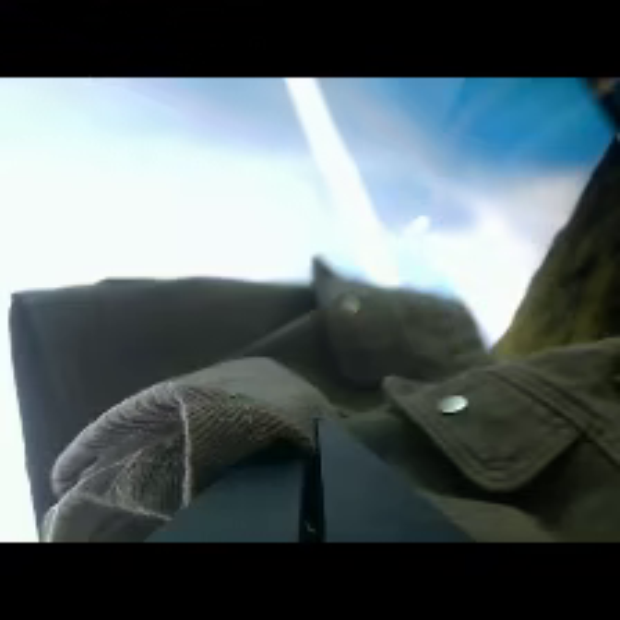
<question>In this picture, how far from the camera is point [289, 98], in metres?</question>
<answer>The depth is 0.667 metres.</answer>
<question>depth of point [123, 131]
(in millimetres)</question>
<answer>About 561 millimetres.</answer>
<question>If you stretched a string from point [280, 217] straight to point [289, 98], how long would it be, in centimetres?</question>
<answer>~15.4 centimetres</answer>
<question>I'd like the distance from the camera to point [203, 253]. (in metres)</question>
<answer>0.536 metres from the camera.</answer>
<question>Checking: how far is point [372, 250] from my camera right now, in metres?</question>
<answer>Around 0.615 metres.</answer>
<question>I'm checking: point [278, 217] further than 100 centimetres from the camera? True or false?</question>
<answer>False</answer>
